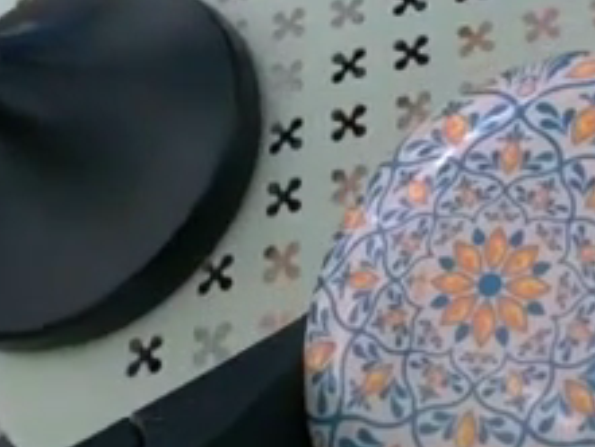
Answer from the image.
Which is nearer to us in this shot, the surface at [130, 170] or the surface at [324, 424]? surface at [324, 424]
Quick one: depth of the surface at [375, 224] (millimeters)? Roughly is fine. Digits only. 94
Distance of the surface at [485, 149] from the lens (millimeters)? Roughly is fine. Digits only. 91
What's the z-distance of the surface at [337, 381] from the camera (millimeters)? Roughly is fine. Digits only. 90
